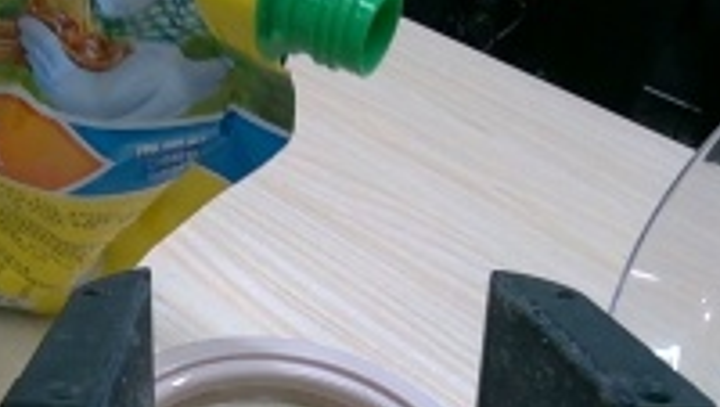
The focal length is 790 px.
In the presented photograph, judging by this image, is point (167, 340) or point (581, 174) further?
point (581, 174)

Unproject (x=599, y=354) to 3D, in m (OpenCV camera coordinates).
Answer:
(0.024, 0.016, 0.082)

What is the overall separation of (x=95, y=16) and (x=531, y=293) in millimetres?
100

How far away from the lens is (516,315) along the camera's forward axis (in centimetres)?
9.5

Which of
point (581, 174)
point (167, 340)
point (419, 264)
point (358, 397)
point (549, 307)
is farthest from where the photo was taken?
point (581, 174)

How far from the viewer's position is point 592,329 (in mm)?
88

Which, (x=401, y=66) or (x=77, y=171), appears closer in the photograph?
(x=77, y=171)

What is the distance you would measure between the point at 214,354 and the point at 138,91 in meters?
0.058

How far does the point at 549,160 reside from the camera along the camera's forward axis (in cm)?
47.1

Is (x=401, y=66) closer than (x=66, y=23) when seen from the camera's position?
No

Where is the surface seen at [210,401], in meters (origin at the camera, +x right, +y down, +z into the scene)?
(-0.028, 0.038, 0.144)

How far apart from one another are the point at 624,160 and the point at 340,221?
0.690 feet

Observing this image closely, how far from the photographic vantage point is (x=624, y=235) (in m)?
0.416

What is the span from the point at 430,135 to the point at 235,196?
0.471 feet

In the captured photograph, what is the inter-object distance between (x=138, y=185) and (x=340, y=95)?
0.316 m

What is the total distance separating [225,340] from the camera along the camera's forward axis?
14.7cm

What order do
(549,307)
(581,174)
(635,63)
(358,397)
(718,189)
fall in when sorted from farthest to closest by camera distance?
(635,63), (581,174), (358,397), (718,189), (549,307)

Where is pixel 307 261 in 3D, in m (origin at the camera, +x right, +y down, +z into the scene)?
(-0.023, 0.025, 0.333)

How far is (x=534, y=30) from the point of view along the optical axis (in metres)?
2.050

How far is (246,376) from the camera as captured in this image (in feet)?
0.477

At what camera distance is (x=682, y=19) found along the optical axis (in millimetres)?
1806

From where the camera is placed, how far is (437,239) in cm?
37.2

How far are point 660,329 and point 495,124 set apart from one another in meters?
0.372
